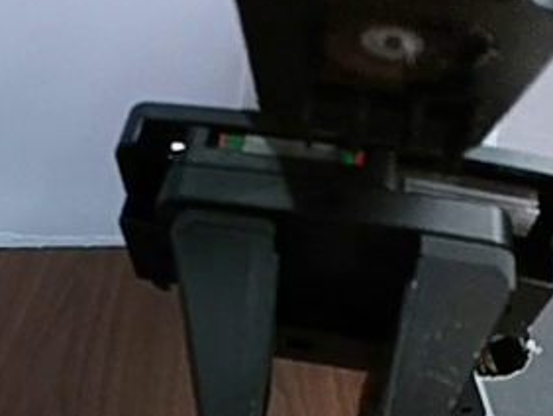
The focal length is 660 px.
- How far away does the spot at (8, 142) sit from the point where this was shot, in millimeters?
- Around 671mm.
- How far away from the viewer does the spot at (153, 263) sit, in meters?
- That's 0.158m.
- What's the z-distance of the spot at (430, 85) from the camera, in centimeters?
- About 8.0cm from the camera.
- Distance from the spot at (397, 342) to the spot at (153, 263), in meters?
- roughly 0.068m
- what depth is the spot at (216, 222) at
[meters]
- 0.124m from the camera.
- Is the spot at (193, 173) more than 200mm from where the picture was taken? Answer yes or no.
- no
